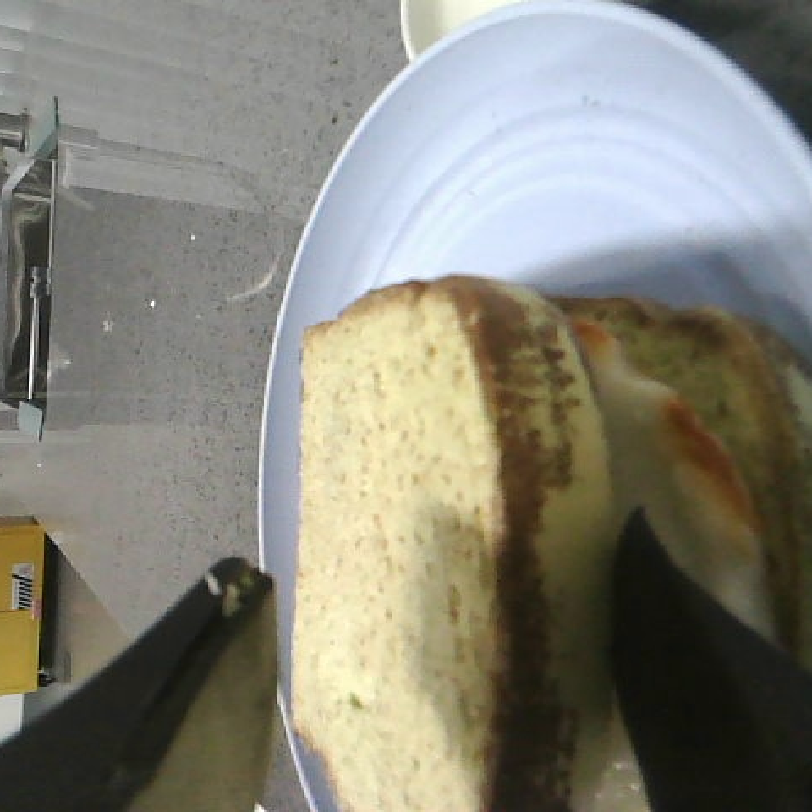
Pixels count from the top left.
To reach the plate at (572,148), the hand has to go right.
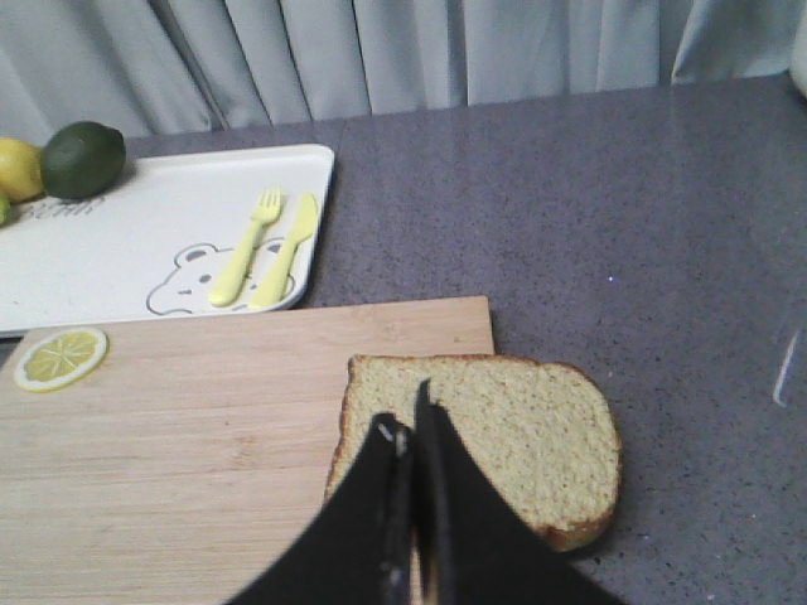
To reach the cutting board at (160,478), the hand has to go left.
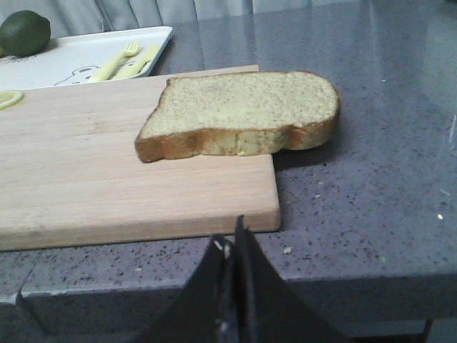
To reach the cutting board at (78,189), the hand has to go left.
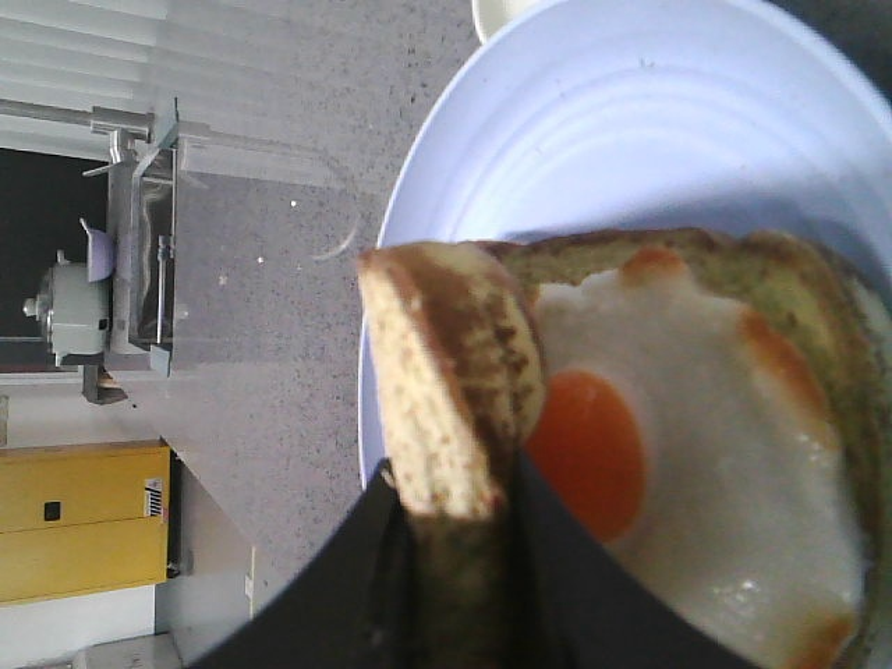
To reach the plate at (714,114), the hand has to go right.
